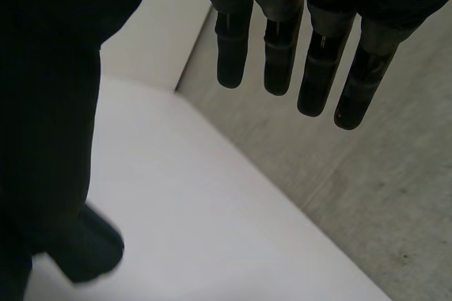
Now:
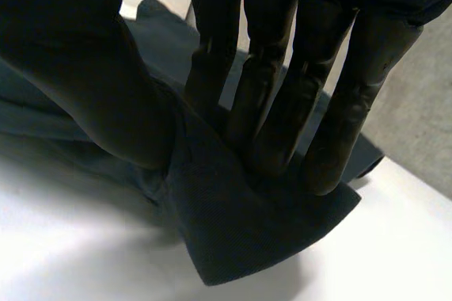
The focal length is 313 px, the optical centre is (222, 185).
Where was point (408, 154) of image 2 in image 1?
[346, 240]
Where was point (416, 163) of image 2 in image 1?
[352, 248]
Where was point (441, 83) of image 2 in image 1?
[372, 184]
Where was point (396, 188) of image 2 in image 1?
[318, 278]
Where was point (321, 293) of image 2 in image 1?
out of view
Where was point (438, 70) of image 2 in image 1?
[371, 173]
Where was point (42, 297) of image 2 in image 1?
out of view
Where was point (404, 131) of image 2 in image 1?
[343, 219]
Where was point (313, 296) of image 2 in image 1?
out of view
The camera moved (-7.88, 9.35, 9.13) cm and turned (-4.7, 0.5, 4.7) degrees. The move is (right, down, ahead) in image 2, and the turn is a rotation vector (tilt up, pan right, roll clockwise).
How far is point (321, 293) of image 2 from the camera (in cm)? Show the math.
Match in image 1: out of view, so can't triangulate
Estimated depth ≈ 18.5 cm
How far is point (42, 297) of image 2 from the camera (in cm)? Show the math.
Match in image 1: out of view, so can't triangulate
Estimated depth ≈ 11.7 cm
